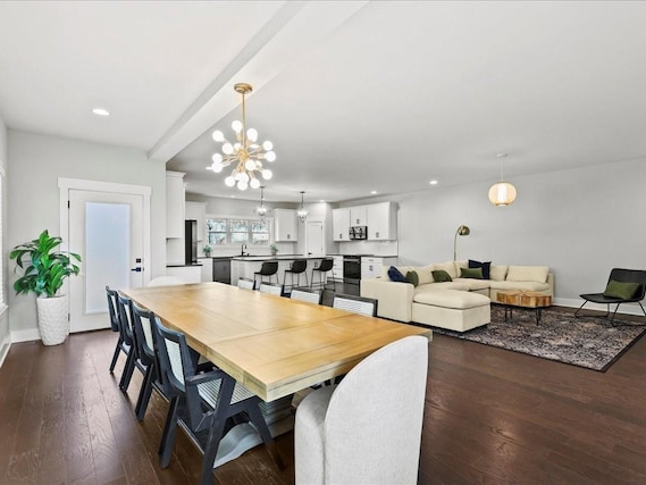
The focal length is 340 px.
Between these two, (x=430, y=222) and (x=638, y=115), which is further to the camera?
(x=430, y=222)

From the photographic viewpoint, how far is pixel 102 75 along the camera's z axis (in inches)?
111

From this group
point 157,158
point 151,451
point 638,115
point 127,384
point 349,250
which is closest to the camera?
point 151,451

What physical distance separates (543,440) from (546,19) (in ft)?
8.54

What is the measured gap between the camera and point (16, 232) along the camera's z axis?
13.9 ft

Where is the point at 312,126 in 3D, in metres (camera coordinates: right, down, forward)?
(-0.12, -1.36, 4.00)

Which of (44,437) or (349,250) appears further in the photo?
(349,250)

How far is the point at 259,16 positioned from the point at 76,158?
3.78 m

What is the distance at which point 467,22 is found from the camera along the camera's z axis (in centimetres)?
210

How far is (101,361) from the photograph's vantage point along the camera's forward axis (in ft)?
11.6

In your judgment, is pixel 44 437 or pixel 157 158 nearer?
pixel 44 437

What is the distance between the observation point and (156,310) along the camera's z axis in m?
2.63

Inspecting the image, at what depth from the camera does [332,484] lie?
1279 millimetres

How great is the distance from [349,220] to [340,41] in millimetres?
8102

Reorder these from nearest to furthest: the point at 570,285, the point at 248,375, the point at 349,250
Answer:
the point at 248,375, the point at 570,285, the point at 349,250

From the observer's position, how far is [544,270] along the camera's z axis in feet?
20.5

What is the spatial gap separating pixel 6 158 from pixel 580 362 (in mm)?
6691

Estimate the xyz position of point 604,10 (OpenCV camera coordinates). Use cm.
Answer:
(169, -139, 200)

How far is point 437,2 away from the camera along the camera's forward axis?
1.93 meters

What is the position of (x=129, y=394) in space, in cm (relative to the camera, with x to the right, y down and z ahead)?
(-154, 122, 278)

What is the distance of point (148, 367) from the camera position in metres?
2.45

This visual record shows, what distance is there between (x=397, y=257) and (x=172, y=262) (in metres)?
5.81

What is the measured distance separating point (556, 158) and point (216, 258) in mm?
7662
